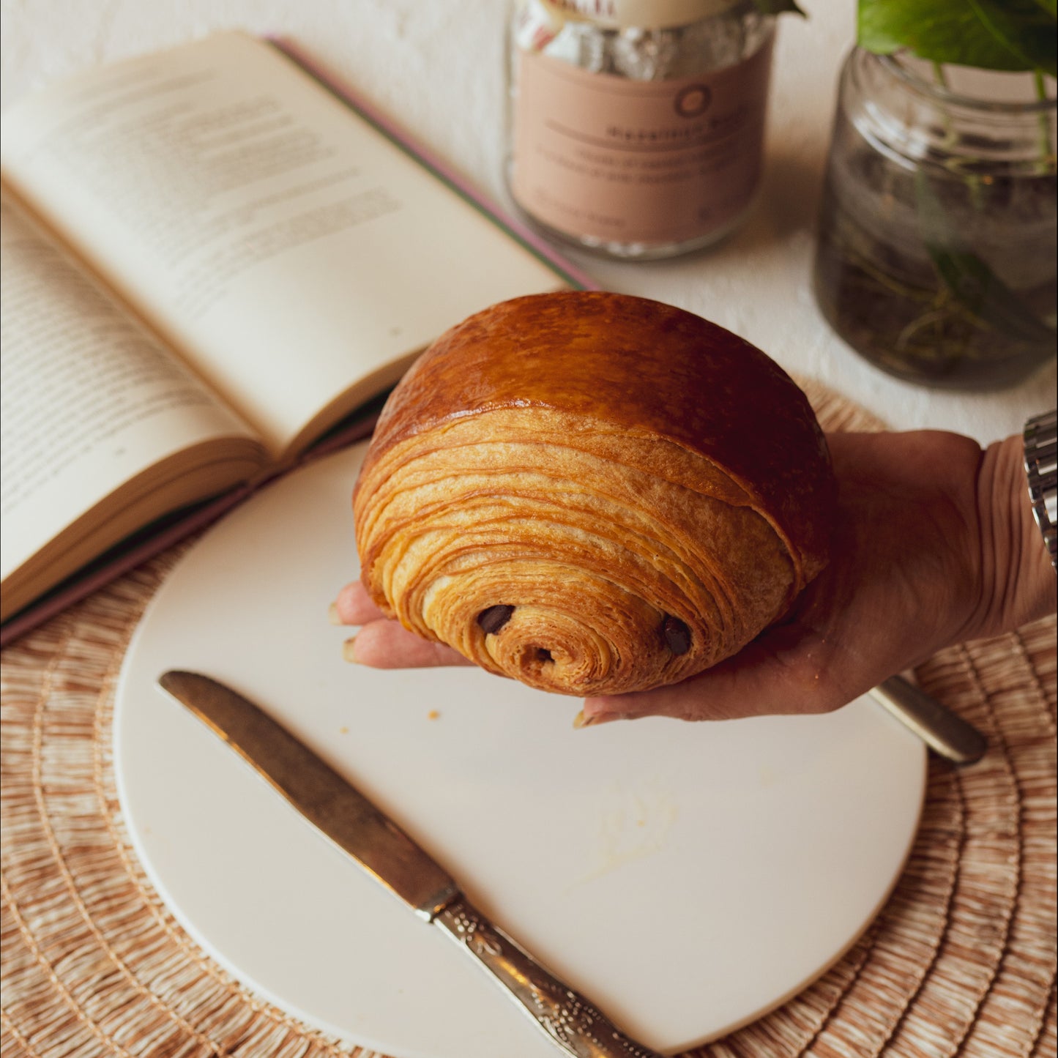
**Question:** How far off is the pink jar label from whoever took this picture? Round it.
**Answer:** 22 in

